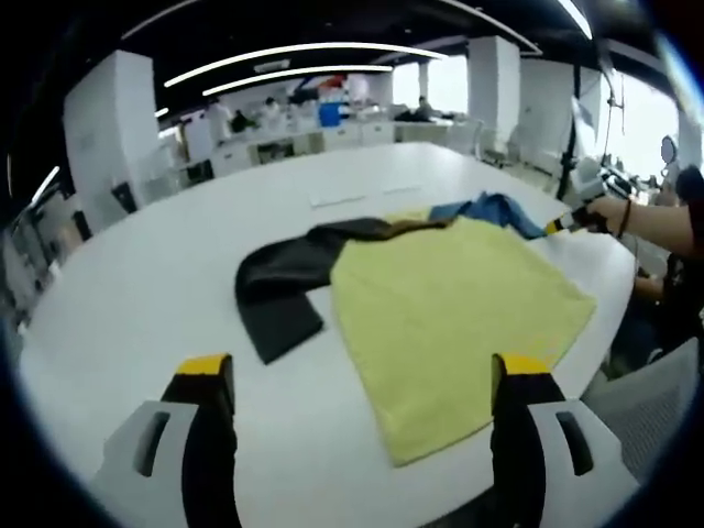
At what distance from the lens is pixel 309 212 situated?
19.71 inches

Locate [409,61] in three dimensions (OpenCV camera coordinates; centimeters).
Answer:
(133.8, -533.8, 455.4)

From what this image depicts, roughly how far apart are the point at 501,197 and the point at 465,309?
0.38 metres

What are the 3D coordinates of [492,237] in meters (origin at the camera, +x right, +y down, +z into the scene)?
(0.243, -0.039, 0.383)

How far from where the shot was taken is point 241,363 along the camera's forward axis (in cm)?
22.0

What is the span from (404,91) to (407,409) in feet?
23.04

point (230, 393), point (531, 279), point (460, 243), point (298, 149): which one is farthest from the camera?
point (298, 149)

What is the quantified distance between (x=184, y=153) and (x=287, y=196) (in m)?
2.16

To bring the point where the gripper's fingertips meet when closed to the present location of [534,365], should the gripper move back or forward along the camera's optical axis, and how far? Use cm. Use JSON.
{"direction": "back", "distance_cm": 4.8}

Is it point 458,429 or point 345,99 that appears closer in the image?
point 458,429

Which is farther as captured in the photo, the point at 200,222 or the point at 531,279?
the point at 200,222

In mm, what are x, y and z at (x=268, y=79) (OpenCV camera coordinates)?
(-2440, -4771, 4549)

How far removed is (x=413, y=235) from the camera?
0.40 meters

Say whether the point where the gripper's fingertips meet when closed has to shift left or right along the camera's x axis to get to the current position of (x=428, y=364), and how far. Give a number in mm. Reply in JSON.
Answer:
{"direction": "right", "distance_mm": 72}

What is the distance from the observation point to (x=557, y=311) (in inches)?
9.34

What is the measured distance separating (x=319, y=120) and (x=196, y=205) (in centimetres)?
198.6

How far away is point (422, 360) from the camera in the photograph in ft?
0.72

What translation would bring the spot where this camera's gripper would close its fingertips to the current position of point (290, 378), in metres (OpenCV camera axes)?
(-0.068, 0.072, 0.084)

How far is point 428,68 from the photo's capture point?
4.32 m

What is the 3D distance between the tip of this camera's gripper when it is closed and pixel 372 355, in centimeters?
11.7

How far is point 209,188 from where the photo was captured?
783 millimetres

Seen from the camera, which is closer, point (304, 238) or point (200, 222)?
point (304, 238)

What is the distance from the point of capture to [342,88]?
16.894 feet

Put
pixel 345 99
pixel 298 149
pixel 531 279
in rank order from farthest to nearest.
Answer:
pixel 345 99
pixel 298 149
pixel 531 279

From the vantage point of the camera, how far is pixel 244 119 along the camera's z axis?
15.579ft

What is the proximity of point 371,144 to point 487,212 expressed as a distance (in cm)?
218.7

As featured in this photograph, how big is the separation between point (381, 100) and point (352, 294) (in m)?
6.70
